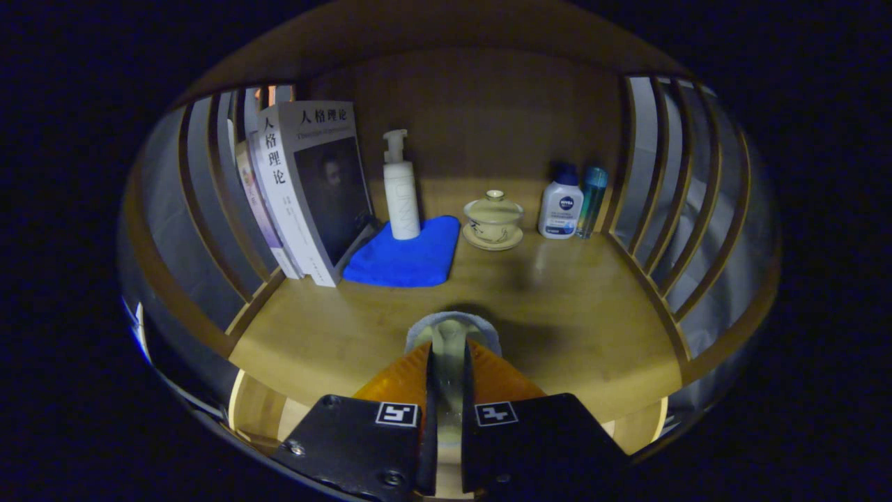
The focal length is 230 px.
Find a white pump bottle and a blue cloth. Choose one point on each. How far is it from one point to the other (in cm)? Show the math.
White pump bottle: pixel (398, 168), depth ~ 27.5 cm
Blue cloth: pixel (394, 263), depth ~ 26.8 cm
Offset in the image plane ~ 14.5 cm
Depth offset = 27.5 - 26.8 = 0.7 cm
Total distance = sqrt(offset in the image plane**2 + depth offset**2) = sqrt(14.5**2 + 0.7**2) = 14.5 cm
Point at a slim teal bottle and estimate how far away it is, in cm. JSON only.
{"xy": [596, 175], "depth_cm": 26.3}
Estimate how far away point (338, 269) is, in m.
0.27
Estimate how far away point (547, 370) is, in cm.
15.7
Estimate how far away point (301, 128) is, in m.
0.16
